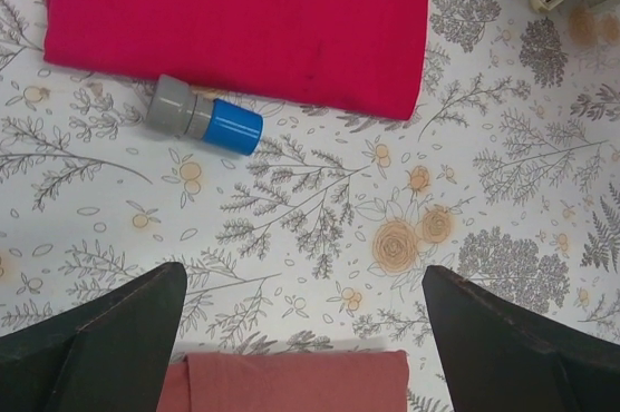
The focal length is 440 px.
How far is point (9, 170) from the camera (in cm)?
23.6
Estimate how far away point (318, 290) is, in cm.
30.4
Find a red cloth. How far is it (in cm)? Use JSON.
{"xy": [310, 27], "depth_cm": 28.2}
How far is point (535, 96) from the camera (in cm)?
38.2
